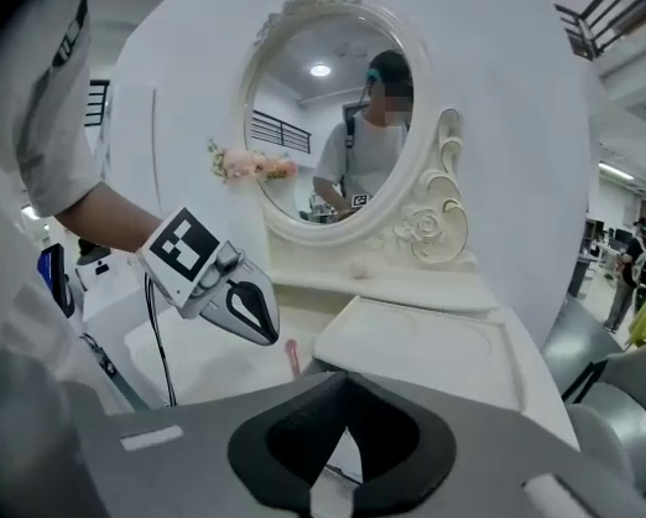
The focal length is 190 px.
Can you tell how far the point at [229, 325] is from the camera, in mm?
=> 209
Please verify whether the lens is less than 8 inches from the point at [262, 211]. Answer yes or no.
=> No.
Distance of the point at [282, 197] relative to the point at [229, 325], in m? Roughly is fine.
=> 0.45
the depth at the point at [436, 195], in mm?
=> 319
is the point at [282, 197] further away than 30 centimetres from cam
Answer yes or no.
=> Yes.
